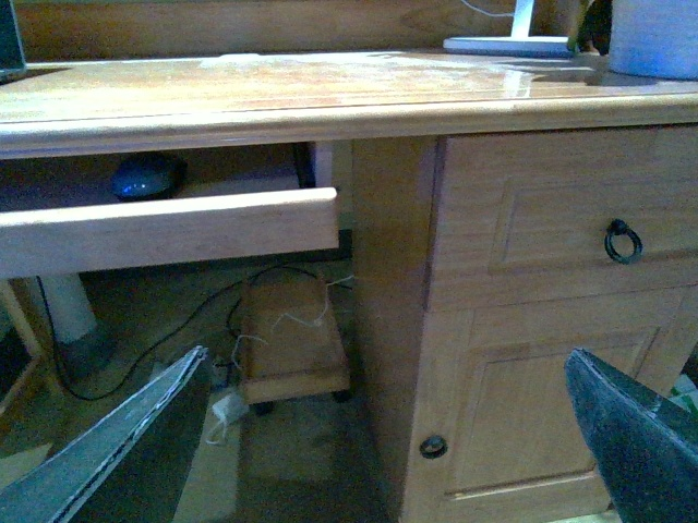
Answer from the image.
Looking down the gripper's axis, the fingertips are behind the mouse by 25.7 cm.
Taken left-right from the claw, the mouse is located 16.8 cm to the left.
